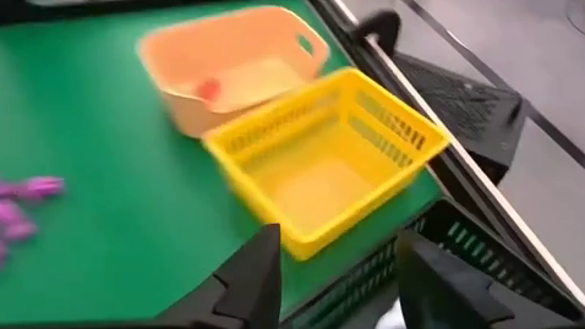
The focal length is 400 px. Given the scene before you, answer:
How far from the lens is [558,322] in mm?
59

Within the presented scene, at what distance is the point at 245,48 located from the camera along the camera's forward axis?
1.390 ft

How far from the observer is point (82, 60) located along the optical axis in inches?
17.11

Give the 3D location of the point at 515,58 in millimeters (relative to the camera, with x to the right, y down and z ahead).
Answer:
(1114, -530, 1964)

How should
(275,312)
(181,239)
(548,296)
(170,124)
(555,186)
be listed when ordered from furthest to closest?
(555,186)
(170,124)
(181,239)
(548,296)
(275,312)

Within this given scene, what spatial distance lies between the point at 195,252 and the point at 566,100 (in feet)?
6.444

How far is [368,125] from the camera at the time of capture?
35.9 centimetres

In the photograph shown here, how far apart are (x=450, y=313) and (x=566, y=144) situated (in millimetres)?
1820

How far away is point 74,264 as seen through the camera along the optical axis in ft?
0.919

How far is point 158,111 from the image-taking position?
1.274 ft

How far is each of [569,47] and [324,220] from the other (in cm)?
234.7

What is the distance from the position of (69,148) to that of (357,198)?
25.4 cm

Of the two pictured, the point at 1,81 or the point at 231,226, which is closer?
the point at 231,226

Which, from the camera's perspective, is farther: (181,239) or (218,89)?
(218,89)

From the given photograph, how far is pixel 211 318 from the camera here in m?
0.060

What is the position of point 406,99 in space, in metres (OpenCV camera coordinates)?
(0.120, -0.067, 0.415)

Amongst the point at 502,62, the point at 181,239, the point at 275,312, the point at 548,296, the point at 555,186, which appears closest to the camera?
the point at 275,312

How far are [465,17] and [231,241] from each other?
2.344m

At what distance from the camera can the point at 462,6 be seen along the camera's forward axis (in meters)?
2.310

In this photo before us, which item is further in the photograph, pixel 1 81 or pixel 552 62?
pixel 552 62

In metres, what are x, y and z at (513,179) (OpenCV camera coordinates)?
(0.801, 0.054, 1.415)

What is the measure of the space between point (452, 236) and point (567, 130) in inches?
66.43

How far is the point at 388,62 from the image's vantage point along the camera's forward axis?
1.473 ft
